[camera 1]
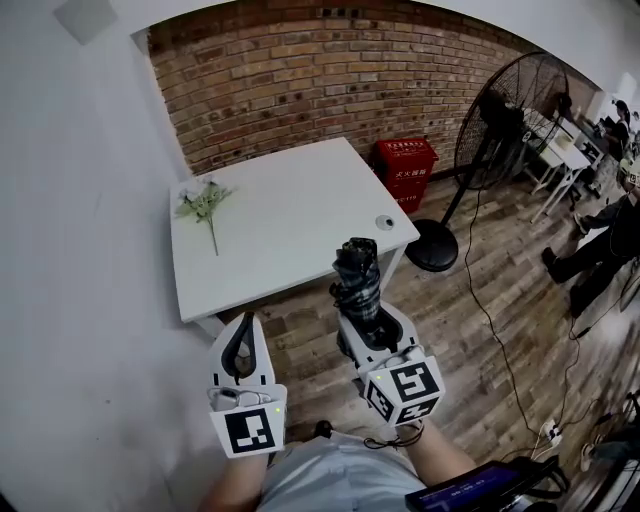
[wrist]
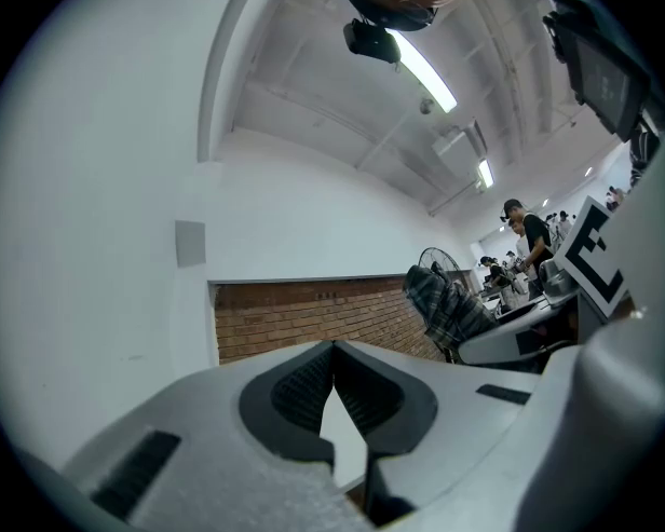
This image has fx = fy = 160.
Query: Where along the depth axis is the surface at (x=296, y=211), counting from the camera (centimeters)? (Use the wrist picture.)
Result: 126 cm.
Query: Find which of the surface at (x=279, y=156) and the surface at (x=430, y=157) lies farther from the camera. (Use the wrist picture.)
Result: The surface at (x=430, y=157).
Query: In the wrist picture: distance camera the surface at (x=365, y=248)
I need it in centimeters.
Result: 155 cm.
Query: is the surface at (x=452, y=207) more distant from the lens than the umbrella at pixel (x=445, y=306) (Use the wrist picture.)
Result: Yes.
